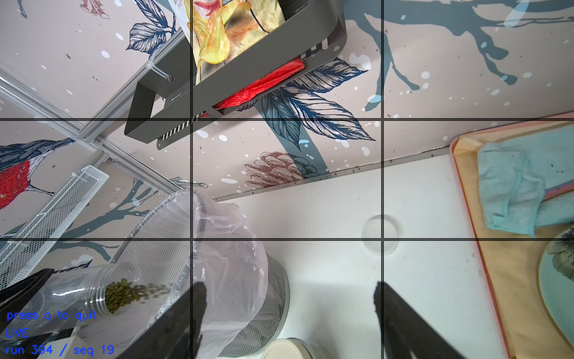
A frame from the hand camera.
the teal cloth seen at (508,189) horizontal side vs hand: right
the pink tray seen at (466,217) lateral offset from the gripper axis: 31 centimeters to the right
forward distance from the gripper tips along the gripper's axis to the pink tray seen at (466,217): 22 centimeters
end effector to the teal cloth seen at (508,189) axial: 22 centimeters
